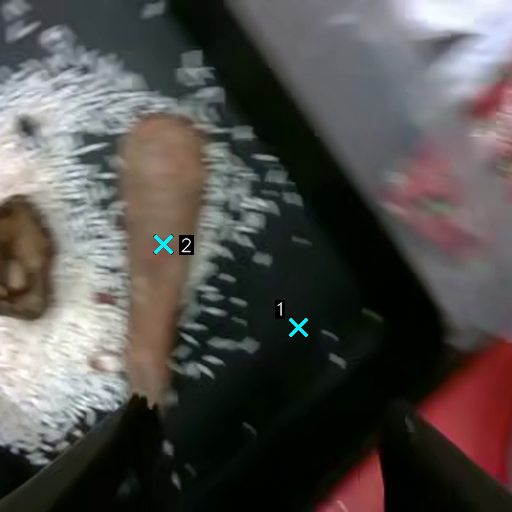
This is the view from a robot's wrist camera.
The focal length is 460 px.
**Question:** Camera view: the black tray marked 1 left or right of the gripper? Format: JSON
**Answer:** {"result": "right"}

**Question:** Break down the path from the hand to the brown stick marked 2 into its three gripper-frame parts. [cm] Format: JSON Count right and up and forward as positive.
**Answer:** {"right_cm": -3.8, "up_cm": 0.2, "forward_cm": 8.4}

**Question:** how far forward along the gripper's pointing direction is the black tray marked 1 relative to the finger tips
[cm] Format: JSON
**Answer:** {"result_cm": 11.0}

